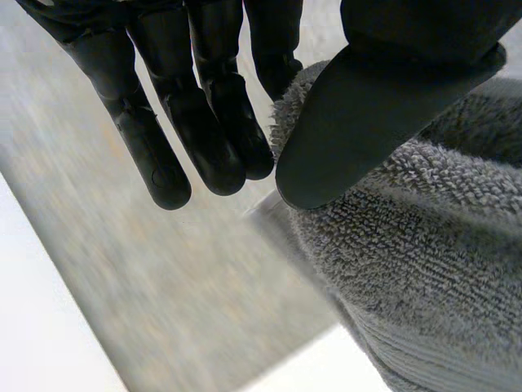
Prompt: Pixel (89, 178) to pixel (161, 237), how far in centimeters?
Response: 19.6 cm

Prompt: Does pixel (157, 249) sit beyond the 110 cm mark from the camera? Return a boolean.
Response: False

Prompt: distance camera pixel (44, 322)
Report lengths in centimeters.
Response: 52.8 cm

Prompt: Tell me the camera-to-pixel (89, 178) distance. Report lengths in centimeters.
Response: 66.8 cm

